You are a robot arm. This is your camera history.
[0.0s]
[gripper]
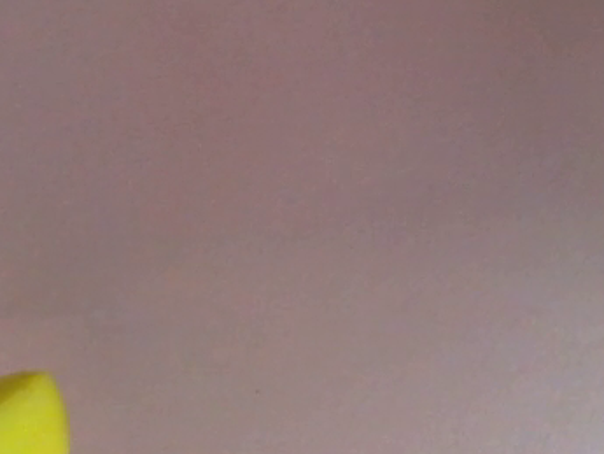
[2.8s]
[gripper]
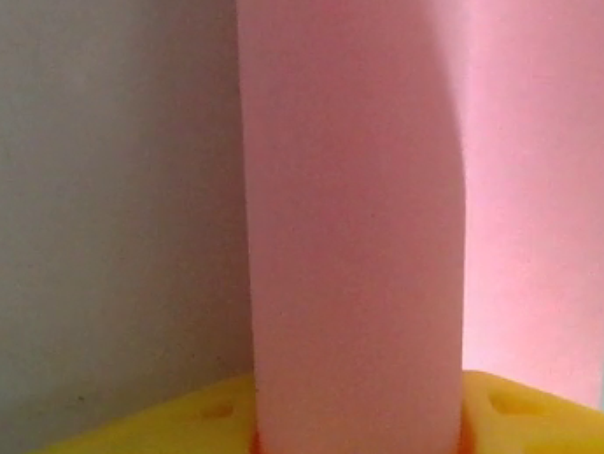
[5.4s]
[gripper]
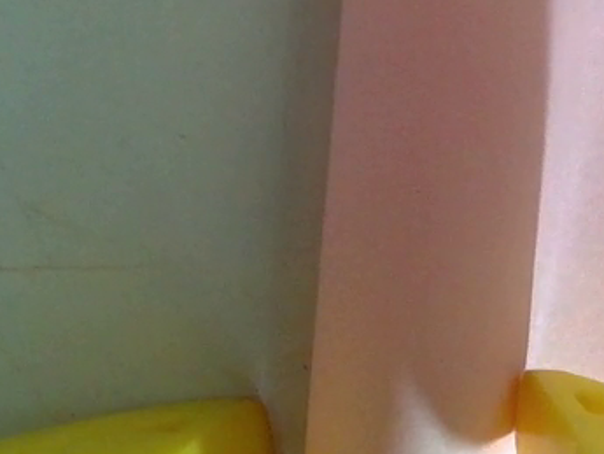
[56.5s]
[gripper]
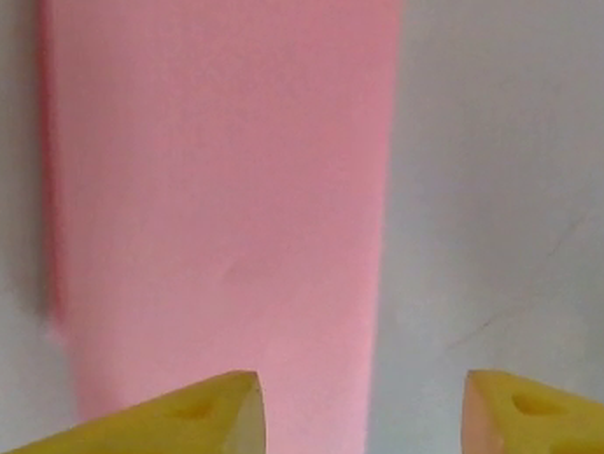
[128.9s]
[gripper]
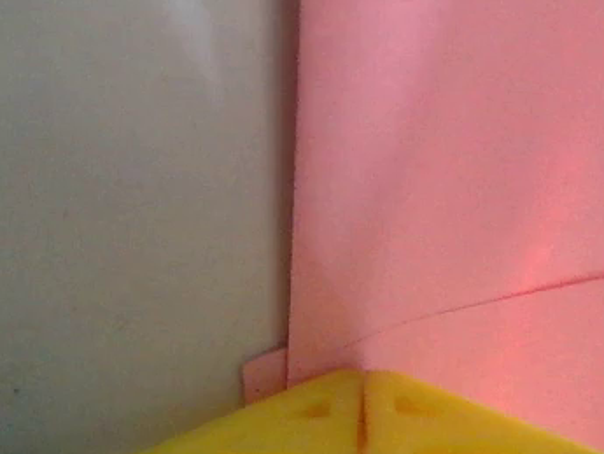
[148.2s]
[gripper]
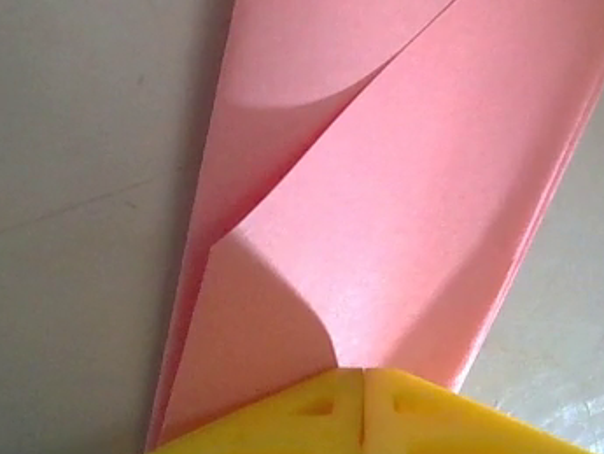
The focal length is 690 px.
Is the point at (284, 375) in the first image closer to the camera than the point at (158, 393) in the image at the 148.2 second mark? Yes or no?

No

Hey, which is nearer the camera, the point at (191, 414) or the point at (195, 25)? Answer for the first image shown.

The point at (195, 25)

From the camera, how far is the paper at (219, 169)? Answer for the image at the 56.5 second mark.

169 millimeters

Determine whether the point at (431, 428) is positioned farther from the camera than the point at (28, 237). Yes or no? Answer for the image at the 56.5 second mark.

Yes

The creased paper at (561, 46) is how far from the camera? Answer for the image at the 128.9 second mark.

95 millimeters

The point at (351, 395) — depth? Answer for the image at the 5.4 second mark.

86 millimeters

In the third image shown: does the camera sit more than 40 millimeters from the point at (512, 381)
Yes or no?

Yes

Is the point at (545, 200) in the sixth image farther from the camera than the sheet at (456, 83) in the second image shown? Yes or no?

Yes

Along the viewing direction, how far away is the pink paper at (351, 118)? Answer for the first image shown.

99 millimeters

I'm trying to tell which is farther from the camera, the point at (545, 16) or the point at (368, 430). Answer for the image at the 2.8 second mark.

The point at (545, 16)

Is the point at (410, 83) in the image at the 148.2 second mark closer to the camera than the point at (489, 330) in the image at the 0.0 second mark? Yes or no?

Yes

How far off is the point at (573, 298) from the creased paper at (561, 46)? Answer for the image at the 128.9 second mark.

42 millimeters

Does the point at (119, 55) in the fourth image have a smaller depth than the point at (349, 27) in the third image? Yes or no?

No

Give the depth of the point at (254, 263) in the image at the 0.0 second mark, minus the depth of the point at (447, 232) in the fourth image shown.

-123 millimeters

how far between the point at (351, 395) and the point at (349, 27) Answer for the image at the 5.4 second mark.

44 millimeters

